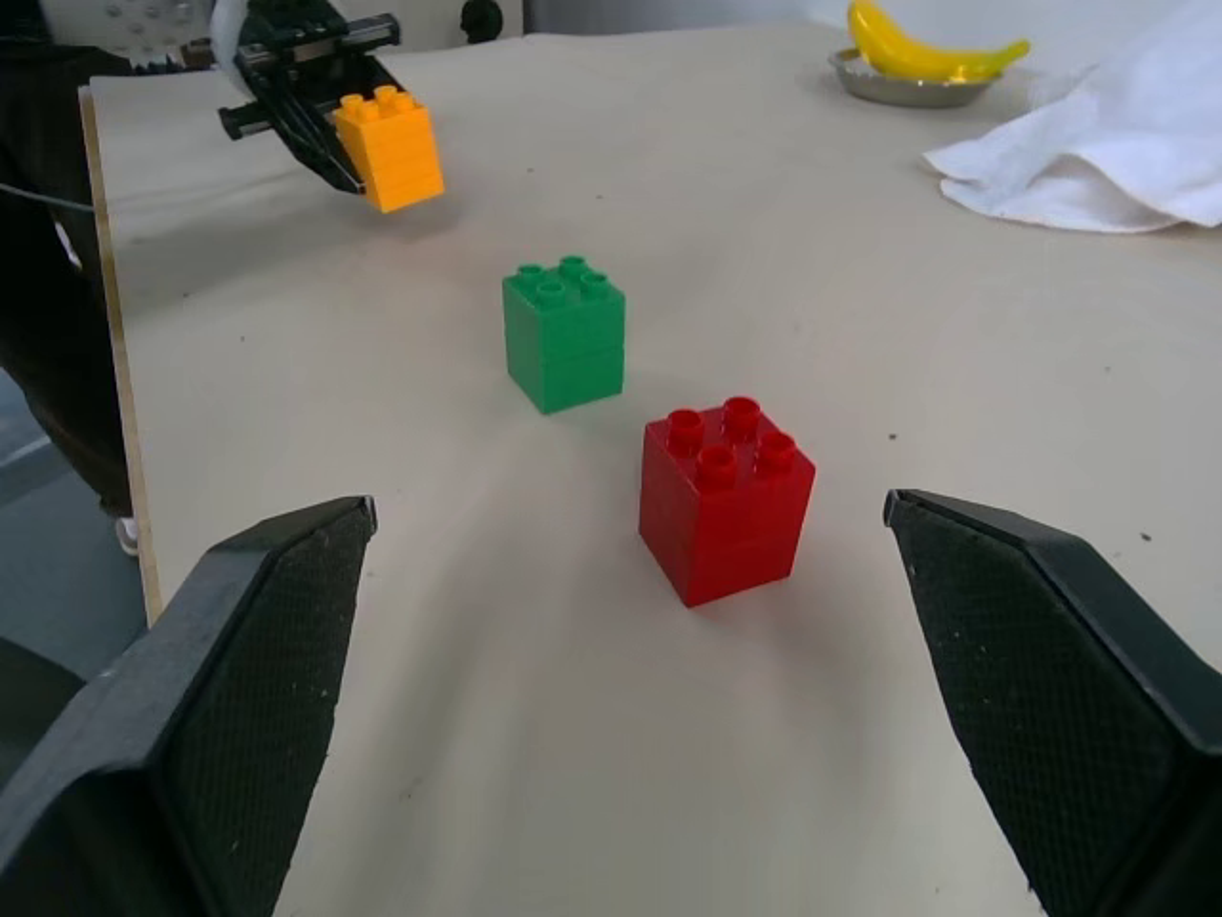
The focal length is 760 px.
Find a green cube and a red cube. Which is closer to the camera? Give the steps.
Green cube: pixel (562, 310), depth ≈ 23.4 cm
Red cube: pixel (728, 482), depth ≈ 16.7 cm
Compare the depths: 16.7 < 23.4
Closer to the camera: red cube
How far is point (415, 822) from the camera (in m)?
0.144
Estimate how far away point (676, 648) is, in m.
0.177
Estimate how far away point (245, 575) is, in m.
0.071
